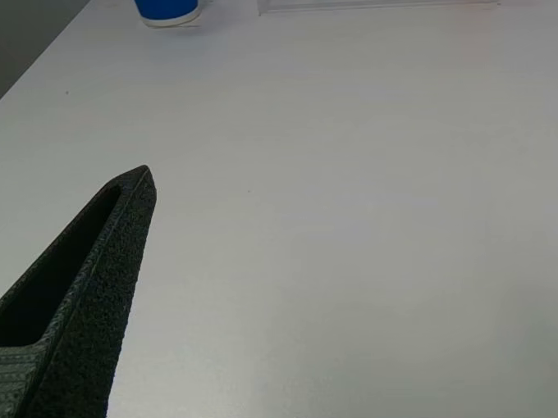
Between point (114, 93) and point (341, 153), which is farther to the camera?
point (114, 93)

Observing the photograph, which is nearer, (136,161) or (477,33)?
(136,161)

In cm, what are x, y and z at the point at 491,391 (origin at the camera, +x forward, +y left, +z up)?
(21.8, -9.0, -7.7)

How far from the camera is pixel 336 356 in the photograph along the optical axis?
0.242 metres

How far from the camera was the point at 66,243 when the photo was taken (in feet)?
0.320

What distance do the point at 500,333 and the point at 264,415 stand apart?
4.43 inches

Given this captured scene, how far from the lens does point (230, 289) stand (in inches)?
10.95

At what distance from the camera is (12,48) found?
872 millimetres

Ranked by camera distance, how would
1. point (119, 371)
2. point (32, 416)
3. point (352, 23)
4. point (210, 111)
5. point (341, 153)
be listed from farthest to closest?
1. point (352, 23)
2. point (210, 111)
3. point (341, 153)
4. point (119, 371)
5. point (32, 416)

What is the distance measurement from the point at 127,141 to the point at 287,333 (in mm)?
207

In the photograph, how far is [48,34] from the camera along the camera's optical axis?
2.756 feet

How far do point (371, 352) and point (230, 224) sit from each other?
0.117 m

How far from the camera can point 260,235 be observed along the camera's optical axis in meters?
0.304

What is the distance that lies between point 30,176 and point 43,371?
32.9 cm

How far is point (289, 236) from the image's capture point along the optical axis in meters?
0.300

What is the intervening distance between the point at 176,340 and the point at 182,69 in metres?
0.276

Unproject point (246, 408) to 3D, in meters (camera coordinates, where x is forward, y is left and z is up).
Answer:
(0.230, 0.013, -0.085)

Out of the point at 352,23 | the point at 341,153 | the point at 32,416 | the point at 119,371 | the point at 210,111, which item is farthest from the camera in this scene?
the point at 352,23

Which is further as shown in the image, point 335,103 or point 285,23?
point 285,23

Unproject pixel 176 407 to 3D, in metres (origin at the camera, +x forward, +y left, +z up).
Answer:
(0.235, 0.044, -0.086)

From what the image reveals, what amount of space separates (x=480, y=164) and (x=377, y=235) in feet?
0.297

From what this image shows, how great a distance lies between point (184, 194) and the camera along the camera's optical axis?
1.111 feet

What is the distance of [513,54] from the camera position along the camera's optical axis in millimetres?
421
